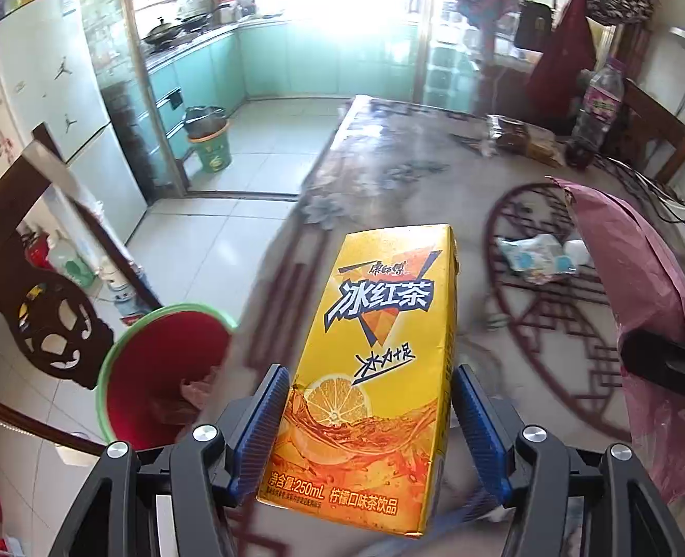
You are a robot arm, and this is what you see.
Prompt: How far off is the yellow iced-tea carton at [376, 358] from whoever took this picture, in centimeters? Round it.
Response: 11

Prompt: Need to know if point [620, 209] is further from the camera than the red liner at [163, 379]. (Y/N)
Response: N

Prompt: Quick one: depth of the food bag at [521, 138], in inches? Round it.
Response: 18

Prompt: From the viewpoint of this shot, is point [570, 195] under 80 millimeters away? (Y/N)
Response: N

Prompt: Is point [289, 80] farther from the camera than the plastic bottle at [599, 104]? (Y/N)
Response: Y

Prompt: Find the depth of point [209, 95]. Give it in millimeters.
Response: 1943

